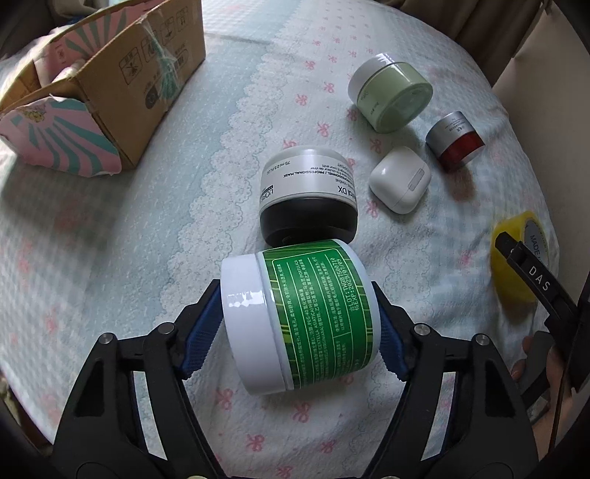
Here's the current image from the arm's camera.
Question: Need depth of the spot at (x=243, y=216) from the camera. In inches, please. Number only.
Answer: 6

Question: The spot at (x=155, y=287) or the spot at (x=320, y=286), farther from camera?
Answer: spot at (x=155, y=287)

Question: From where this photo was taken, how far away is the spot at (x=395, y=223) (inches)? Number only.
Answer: 6

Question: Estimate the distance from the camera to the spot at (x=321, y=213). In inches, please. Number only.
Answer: 4

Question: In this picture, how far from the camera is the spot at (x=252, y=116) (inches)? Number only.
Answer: 7

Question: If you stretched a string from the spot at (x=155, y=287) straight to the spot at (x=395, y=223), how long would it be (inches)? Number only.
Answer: 7

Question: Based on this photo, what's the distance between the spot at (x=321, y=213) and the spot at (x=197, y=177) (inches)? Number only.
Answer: 4

